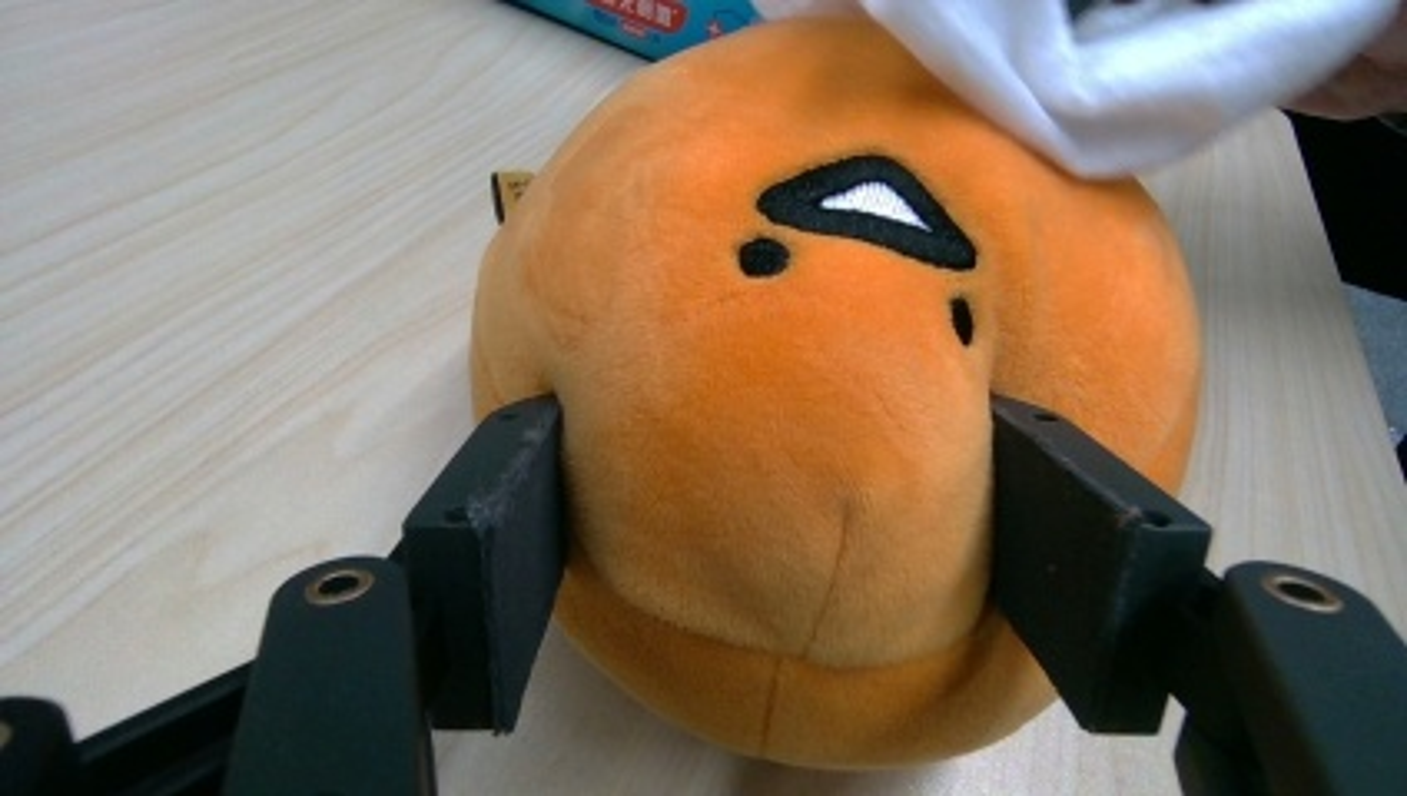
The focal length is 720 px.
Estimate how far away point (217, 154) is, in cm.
23.7
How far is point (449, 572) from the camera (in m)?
0.065
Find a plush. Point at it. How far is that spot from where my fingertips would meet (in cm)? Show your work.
Where the fingertips would meet: at (764, 446), depth ≈ 11.4 cm
Plush: at (798, 263), depth ≈ 7.9 cm
Forward = object depth − fingertip depth = 7.9 − 11.4 = -3.5 cm
Right of the fingertips ≈ 0.1 cm
Down from the fingertips ≈ -2.2 cm
Straight-line distance = √(forward² + right² + down²) = √((-3.5)² + 0.1² + (-2.2)²) = 4.1 cm
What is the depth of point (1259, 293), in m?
0.262
